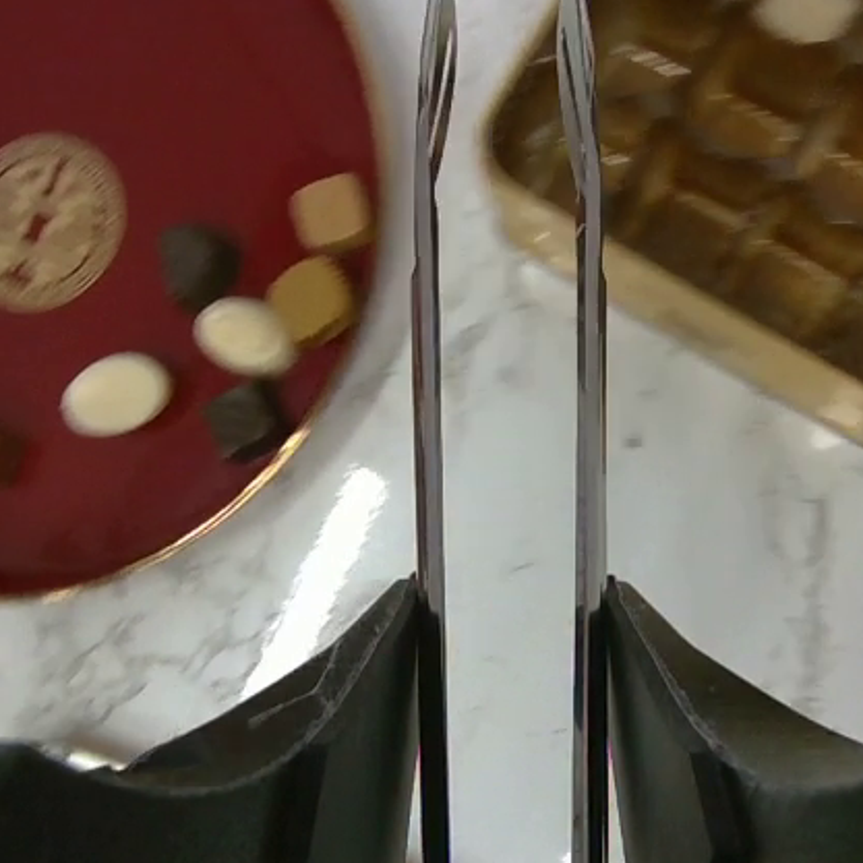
**Question:** Is the tan square at pixel (330, 210) too wide for the jaws at an opening of 60 mm?
A. Yes
B. No
**Answer:** B.

**Question:** From the red dish at pixel (220, 100) to the tan square at pixel (330, 210): what is the 3D move in camera-relative left/right, up/down and forward/back?
A. left by 48 mm, up by 50 mm, back by 17 mm
B. right by 48 mm, down by 50 mm, back by 17 mm
C. left by 48 mm, down by 50 mm, back by 17 mm
D. right by 48 mm, up by 50 mm, back by 17 mm
**Answer:** B.

